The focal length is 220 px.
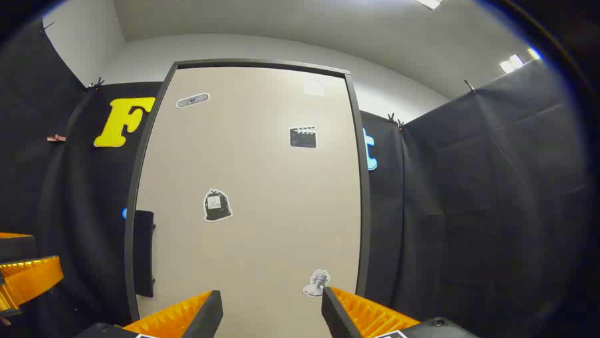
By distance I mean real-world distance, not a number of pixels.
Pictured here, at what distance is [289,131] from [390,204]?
0.95 m

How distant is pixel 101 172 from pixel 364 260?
1.07 meters

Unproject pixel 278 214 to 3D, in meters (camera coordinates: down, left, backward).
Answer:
(0.074, 0.030, -0.303)

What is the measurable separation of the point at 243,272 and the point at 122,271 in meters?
0.74

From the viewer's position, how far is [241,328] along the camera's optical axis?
0.23 meters

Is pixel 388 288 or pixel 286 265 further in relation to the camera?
pixel 388 288

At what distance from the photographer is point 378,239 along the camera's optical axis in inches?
39.84

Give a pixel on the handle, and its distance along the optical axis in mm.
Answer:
[145, 253], 230 mm

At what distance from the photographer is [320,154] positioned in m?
0.35

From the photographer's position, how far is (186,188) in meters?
0.29

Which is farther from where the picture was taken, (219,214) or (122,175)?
(122,175)

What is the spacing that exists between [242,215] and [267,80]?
29.8 cm

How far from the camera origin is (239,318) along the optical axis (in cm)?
23.4

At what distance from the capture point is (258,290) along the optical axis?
257 millimetres

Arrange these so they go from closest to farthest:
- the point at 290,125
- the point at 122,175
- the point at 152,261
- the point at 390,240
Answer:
the point at 152,261 → the point at 290,125 → the point at 122,175 → the point at 390,240

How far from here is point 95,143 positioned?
679mm

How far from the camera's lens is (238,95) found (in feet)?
1.21

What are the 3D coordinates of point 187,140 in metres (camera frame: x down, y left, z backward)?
(-0.059, 0.186, -0.321)

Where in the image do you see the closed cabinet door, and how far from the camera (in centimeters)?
(253, 229), 28.9 centimeters
